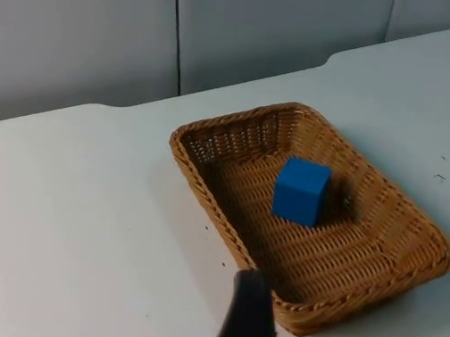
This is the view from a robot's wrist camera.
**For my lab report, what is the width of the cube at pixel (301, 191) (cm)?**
approx. 5.4 centimetres

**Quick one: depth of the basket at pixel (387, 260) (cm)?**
approx. 57.0 centimetres

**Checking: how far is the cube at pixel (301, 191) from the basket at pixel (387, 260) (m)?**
approx. 0.113 metres

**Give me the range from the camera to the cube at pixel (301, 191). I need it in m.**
approx. 0.582 metres

